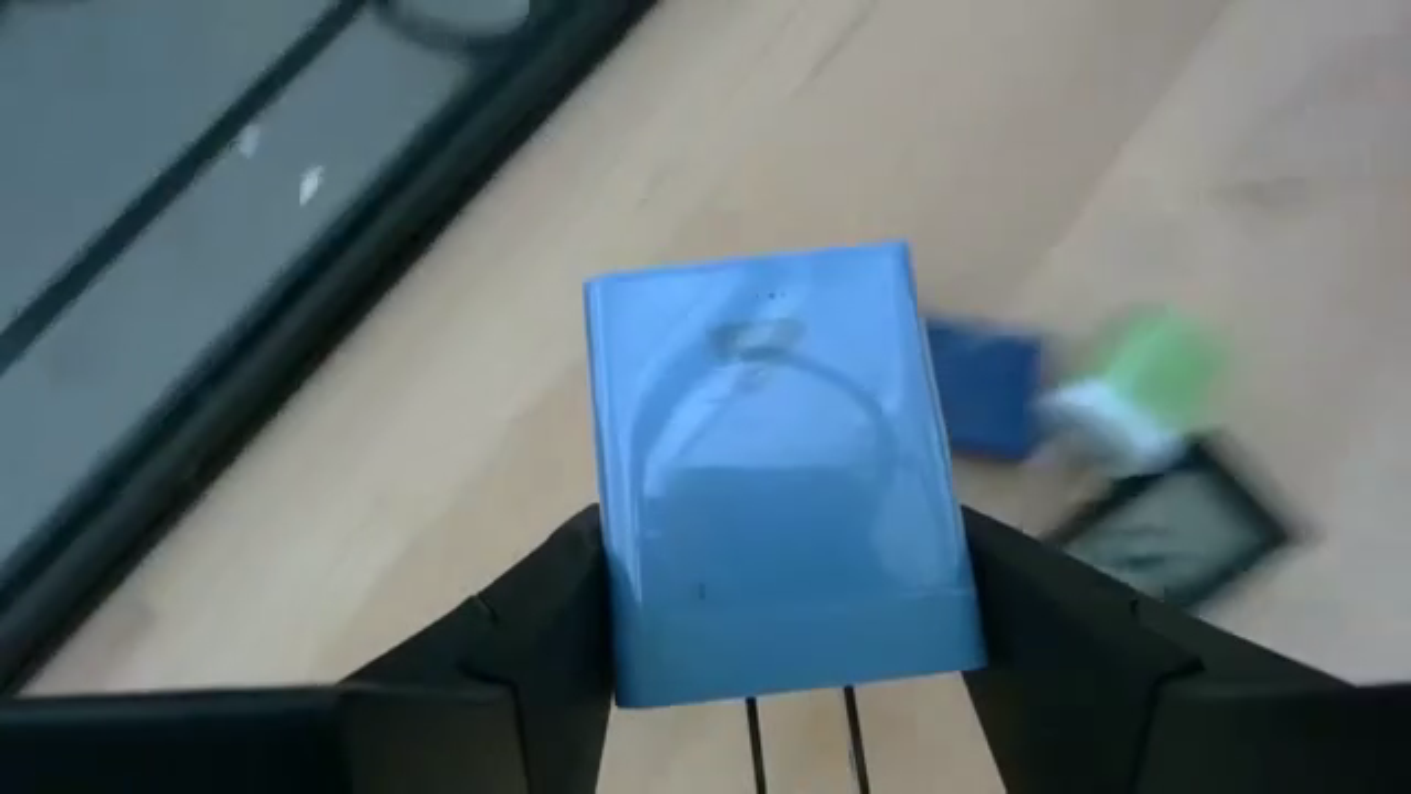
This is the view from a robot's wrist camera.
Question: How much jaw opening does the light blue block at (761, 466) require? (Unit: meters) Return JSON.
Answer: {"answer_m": 0.043}

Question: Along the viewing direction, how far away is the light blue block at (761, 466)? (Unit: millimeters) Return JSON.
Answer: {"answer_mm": 87}

